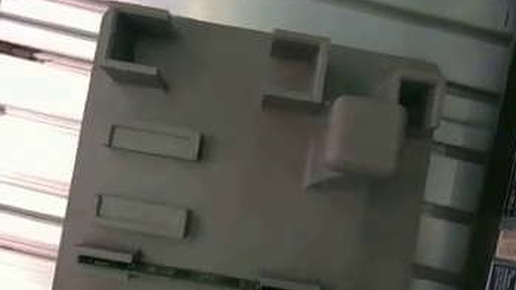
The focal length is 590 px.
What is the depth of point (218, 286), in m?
0.358
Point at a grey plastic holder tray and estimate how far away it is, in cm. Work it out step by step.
Position in the image: (249, 187)
Edges: (76, 166), (418, 227)
Size in pixels = √((418 - 76)² + (227 - 166)²) = 347 px
True size ≈ 21.4 cm
Depth = focal length · true size / size in pixels = 590 · 21.4 / 347 = 36.4 cm
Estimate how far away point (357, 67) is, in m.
0.367
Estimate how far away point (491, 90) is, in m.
0.375
